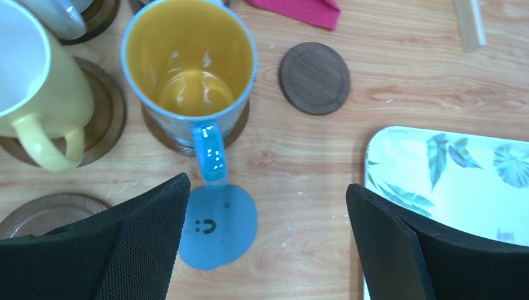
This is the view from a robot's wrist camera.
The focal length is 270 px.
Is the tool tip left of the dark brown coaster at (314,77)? Yes.
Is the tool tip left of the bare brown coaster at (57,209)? No.
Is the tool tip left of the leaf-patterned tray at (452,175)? Yes.
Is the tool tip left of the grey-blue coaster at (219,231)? No.
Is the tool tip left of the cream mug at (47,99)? No.
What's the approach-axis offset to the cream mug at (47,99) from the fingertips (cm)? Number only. 5.1
